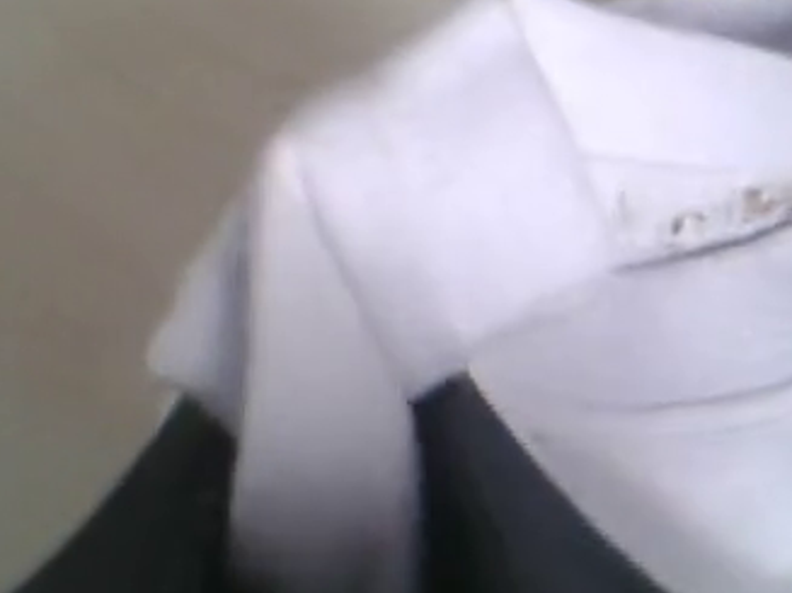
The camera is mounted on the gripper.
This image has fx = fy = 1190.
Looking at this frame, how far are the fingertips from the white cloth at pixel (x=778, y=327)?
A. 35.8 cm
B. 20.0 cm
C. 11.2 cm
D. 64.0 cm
C
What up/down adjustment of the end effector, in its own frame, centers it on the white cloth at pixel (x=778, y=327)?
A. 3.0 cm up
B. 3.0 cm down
B
